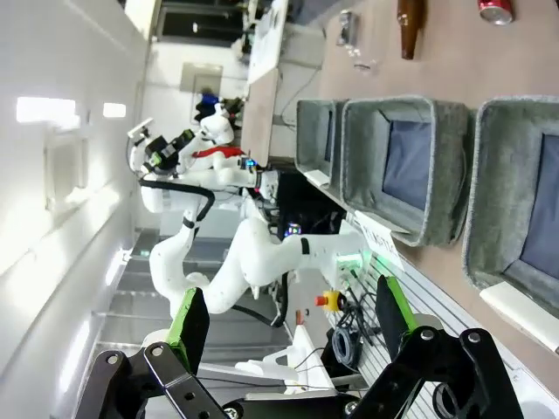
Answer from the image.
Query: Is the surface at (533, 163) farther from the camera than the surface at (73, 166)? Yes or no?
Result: No
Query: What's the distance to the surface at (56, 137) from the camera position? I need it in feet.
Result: 7.4
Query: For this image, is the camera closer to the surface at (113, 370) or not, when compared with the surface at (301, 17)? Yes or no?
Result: Yes
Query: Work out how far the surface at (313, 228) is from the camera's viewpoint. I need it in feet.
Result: 8.6
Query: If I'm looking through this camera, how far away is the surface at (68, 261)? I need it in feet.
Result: 8.2
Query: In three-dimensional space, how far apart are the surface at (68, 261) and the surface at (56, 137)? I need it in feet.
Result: 3.7
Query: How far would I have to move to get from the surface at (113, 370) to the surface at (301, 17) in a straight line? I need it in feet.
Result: 15.0
